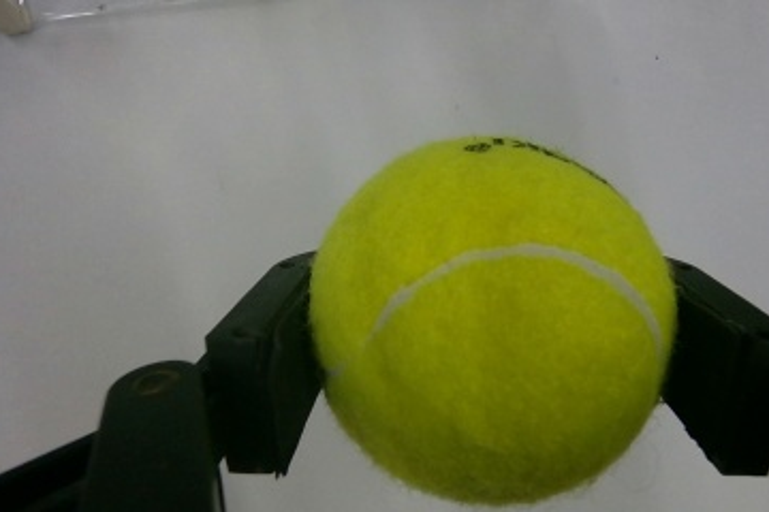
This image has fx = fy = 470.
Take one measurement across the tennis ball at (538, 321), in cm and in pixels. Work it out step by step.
True size ≈ 5.9 cm
Edges: (312, 321), (673, 321)
Size in pixels = 673 − 312 = 361 px
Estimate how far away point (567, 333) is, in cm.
6.4
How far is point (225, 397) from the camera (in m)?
0.07
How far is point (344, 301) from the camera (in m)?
0.07
